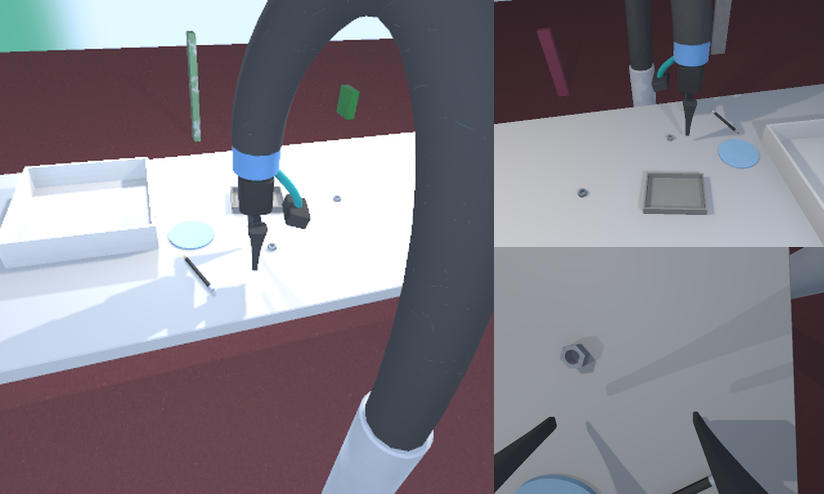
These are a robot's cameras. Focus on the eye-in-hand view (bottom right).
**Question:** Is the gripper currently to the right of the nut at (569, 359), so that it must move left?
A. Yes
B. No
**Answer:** A. Yes

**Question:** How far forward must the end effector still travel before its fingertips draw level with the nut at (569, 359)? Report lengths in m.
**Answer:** 0.020m.

